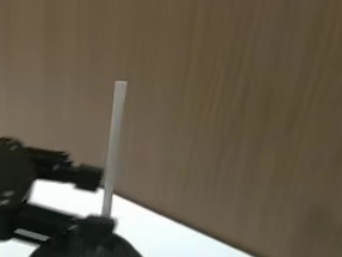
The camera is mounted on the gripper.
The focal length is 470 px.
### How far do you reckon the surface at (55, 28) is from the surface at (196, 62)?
~7.9 in

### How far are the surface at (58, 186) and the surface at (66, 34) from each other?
~7.4 in

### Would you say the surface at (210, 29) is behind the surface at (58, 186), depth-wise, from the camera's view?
no

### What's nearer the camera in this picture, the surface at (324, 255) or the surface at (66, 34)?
the surface at (324, 255)

